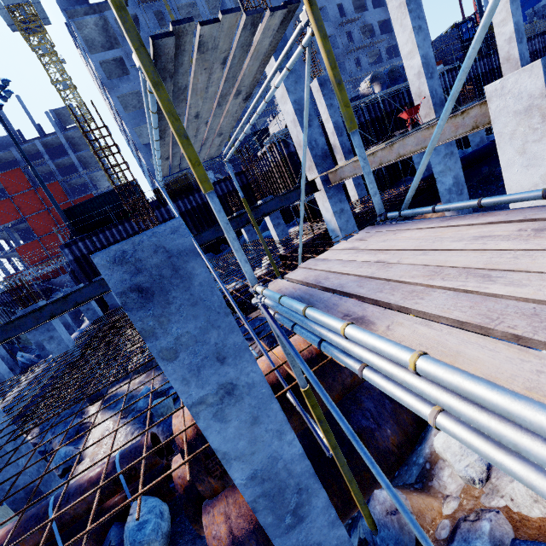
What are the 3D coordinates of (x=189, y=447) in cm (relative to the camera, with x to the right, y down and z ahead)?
(-111, 233, 364)

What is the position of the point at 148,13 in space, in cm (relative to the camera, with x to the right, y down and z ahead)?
(-1567, -3256, 3422)

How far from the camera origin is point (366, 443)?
387cm

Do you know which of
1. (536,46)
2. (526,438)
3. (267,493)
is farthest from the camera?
(536,46)

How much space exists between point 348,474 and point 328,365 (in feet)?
4.96

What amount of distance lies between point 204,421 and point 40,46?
197 feet

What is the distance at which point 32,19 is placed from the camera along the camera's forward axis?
40812 millimetres

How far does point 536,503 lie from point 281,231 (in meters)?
11.4

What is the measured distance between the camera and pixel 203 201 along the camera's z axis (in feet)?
77.3

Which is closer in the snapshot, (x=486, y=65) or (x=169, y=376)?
(x=169, y=376)

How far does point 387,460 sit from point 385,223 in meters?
3.35

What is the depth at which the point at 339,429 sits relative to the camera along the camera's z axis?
4.02m

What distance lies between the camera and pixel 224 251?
23750 mm

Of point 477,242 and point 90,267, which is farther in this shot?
point 90,267

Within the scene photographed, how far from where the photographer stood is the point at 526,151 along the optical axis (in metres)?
3.61

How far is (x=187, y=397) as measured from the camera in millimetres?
2004

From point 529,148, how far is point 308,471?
470cm

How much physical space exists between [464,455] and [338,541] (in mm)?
1615

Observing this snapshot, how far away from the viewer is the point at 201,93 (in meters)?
2.96

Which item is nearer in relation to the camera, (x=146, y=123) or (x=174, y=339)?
(x=174, y=339)

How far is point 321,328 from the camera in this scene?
55.4 inches

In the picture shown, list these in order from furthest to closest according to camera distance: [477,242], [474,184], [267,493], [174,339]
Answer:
[474,184] > [267,493] > [174,339] > [477,242]

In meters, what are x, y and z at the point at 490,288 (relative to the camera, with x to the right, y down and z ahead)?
(0.85, 0.06, 1.07)
